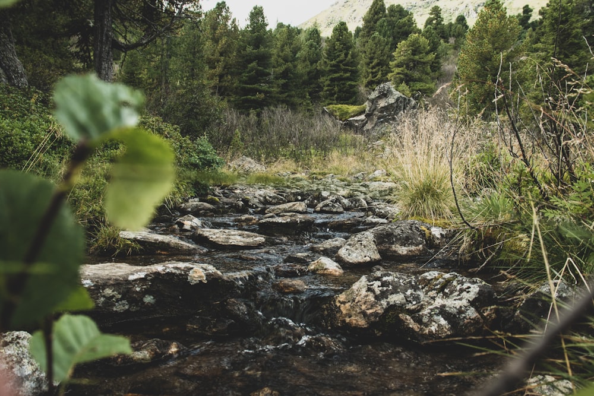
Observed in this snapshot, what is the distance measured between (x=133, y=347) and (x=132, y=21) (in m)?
10.0

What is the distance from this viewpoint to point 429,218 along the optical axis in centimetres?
437

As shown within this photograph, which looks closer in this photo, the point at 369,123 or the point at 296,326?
the point at 296,326

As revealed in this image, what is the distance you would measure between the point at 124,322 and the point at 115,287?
0.23 metres

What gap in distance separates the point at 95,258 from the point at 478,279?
318cm

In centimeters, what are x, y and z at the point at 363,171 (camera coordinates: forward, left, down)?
(1184, -233, -94)

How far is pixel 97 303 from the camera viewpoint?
211cm

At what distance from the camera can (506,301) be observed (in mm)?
2131

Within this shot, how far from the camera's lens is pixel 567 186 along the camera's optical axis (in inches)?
77.2

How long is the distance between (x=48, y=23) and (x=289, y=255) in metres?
11.1

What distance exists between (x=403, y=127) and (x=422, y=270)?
12.1 feet

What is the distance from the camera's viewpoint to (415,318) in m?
2.03

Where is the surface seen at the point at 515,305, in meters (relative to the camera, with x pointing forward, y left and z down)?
(1.96, -1.27, 0.63)

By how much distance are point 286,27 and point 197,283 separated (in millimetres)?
30025

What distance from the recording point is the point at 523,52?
672 inches

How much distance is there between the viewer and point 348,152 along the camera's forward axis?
13.5 metres

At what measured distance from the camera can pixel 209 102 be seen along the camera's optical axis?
34.7 feet

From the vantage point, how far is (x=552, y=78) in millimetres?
1768

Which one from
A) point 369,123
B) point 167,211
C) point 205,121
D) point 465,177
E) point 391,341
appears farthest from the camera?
point 369,123

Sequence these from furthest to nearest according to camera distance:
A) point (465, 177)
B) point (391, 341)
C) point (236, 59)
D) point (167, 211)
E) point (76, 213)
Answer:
point (236, 59), point (167, 211), point (465, 177), point (76, 213), point (391, 341)

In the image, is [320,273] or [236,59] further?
[236,59]

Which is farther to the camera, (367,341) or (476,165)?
(476,165)

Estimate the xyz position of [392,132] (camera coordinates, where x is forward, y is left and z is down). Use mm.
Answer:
(7957, -2273, -1562)
